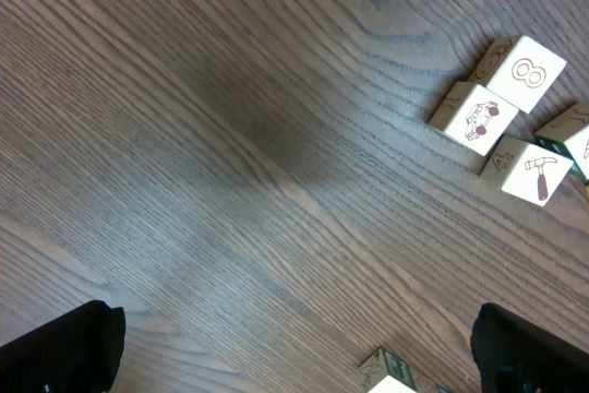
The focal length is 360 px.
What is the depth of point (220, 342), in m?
0.294
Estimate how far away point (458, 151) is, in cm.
23.3
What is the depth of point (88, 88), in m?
0.227
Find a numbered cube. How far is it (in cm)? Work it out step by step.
Position in the image: (518, 70)
Opposite edges: (488, 51), (546, 90)
Span in the image = sqrt((546 - 488)^2 + (90 - 51)^2) = 70 px
Actual span ≈ 3.8 cm
Depth = focal length * actual span / span in the image = 360 * 3.8 / 70 = 19.5 cm
